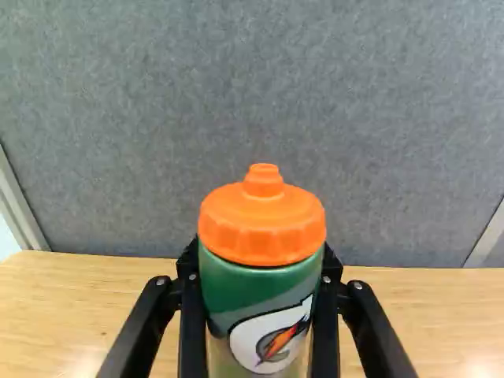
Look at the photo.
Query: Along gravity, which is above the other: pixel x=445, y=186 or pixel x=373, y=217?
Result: Pixel x=445, y=186
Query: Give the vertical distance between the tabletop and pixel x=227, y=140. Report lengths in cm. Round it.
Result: 20 cm
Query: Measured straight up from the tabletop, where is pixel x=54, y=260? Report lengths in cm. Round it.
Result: 0 cm
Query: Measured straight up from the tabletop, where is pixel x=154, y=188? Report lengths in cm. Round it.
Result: 12 cm
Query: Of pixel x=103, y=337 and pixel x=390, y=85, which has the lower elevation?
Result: Pixel x=103, y=337
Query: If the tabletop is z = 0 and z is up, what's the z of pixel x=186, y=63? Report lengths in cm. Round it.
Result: 29 cm
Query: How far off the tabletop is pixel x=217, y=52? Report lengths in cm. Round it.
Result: 31 cm
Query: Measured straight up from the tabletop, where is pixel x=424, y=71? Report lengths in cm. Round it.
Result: 29 cm
